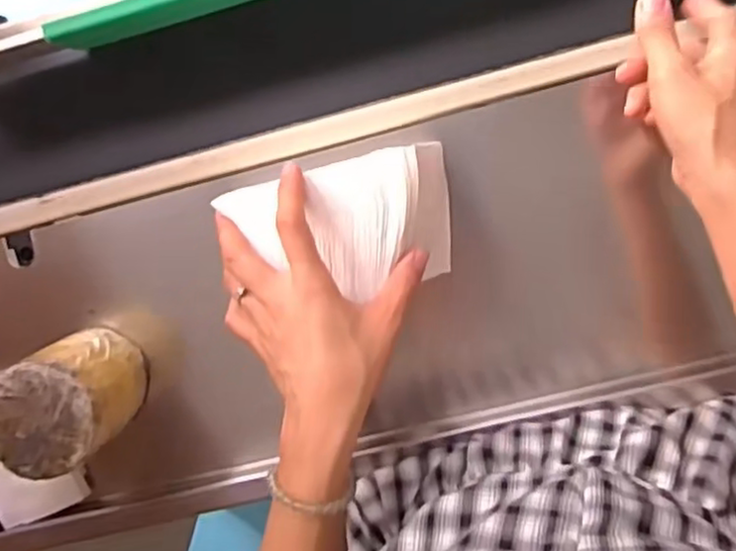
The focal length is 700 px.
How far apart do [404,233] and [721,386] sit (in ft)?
0.838

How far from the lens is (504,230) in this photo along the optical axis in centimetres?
116.8

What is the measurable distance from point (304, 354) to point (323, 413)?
3.6 cm

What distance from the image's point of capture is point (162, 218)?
115.6 centimetres

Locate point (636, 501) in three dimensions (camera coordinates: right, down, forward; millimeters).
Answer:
(137, 113, 378)

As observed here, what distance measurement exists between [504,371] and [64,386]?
34.6cm

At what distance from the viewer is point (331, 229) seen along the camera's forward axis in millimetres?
469

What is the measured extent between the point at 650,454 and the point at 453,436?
151 millimetres

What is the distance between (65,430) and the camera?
479mm

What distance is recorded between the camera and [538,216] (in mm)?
1137

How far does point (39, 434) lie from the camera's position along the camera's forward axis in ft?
1.573

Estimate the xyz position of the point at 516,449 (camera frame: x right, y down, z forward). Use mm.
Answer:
(95, 109, 467)

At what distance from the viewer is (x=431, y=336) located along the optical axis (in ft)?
4.070

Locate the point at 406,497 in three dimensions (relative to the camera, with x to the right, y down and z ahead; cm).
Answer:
(2.5, 14.5, 48.9)

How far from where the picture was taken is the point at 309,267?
0.438m

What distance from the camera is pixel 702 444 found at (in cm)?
45.2
